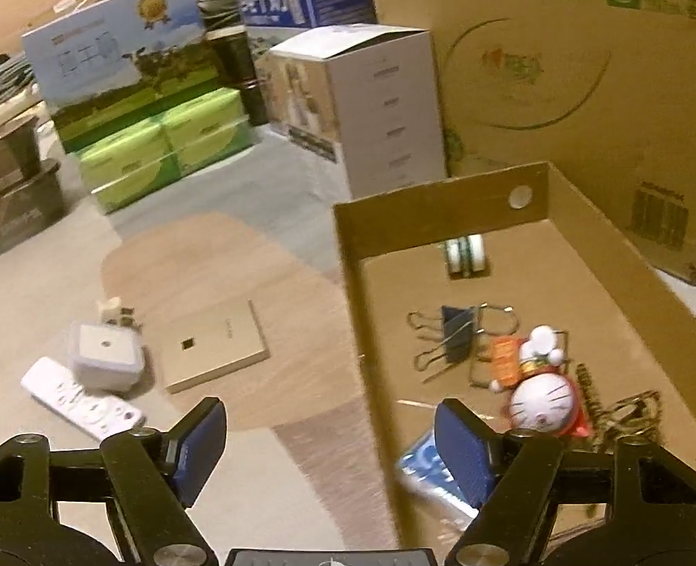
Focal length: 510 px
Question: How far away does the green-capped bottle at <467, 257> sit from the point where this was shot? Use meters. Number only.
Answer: 0.429

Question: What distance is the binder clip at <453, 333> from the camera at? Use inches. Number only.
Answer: 14.1

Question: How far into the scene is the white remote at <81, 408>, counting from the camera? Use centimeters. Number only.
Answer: 37.7

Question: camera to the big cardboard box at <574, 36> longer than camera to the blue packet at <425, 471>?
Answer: yes

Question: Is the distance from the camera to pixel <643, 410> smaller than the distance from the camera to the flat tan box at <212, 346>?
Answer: yes

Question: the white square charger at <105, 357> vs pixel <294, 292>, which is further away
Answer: pixel <294, 292>

